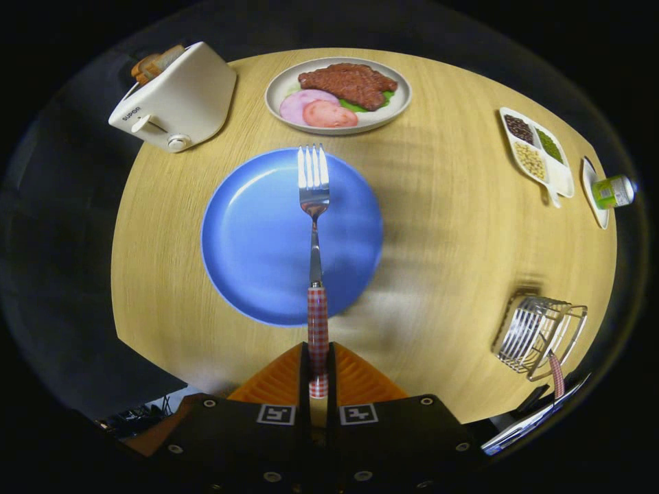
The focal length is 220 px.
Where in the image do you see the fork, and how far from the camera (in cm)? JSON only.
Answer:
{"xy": [314, 206], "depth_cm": 16.5}

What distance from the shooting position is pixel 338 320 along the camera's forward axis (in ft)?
0.802

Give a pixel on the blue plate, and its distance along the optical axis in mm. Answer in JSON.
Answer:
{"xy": [258, 240], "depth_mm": 256}

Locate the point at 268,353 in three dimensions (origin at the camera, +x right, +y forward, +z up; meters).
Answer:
(-0.079, 0.255, -0.159)

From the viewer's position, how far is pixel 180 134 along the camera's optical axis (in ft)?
0.776

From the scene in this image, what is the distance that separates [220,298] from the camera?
0.268m

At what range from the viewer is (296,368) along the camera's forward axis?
0.334 feet

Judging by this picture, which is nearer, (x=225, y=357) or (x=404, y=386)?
(x=404, y=386)

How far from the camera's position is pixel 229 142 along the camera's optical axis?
28.1 centimetres

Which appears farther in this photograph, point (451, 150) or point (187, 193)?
point (187, 193)

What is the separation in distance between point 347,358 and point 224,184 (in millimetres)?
239

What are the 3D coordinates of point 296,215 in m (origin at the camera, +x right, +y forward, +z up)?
(-0.038, 0.253, 0.042)

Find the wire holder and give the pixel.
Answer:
(536, 334)

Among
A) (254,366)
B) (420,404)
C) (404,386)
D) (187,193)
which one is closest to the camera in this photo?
(420,404)

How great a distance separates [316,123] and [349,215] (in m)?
0.149

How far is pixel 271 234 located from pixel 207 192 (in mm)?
130

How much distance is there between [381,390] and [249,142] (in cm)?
34.5

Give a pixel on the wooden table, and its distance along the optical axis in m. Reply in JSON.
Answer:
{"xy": [443, 261], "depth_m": 0.231}

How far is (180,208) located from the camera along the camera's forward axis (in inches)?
11.15

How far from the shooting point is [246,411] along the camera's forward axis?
57mm

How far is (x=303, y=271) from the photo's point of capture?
0.247 metres
